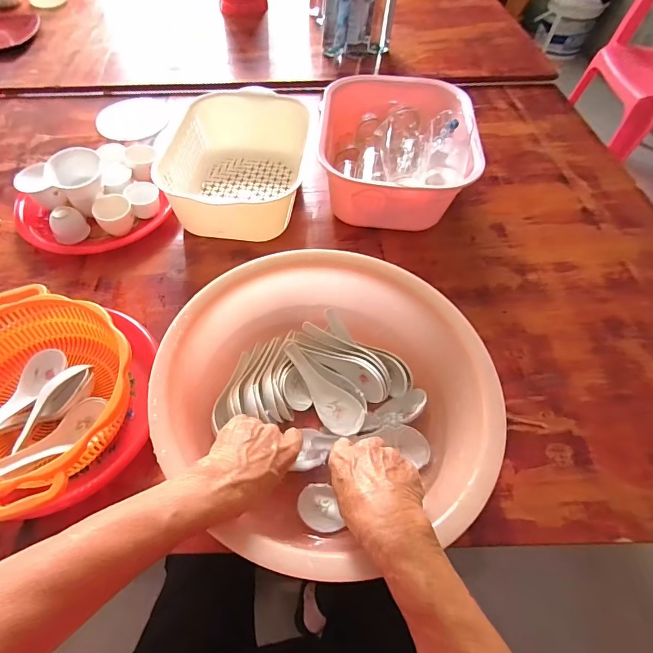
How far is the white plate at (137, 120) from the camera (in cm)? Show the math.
Opposite edges: (95, 123), (169, 116)
Actual size across the view: about 14.9 cm
Size in pixels = sqrt((169 - 95)^2 + (123 - 116)^2) = 74 px
Focal length: about 410 px
Depth = focal length * actual size / size in pixels = 410 * 14.9 / 74 = 82.6 cm
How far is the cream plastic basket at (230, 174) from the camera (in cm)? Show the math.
Opposite edges: (153, 164), (302, 164)
Actual size across the view: about 24.2 cm
Size in pixels = 302 - 153 = 149 px
Depth = focal length * actual size / size in pixels = 410 * 24.2 / 149 = 66.6 cm
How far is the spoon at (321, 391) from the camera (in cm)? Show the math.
Opposite edges: (285, 349), (364, 422)
Actual size across the view: about 12.4 cm
Size in pixels = sqrt((364 - 285)^2 + (422 - 349)^2) = 108 px
Depth = focal length * actual size / size in pixels = 410 * 12.4 / 108 = 47.1 cm
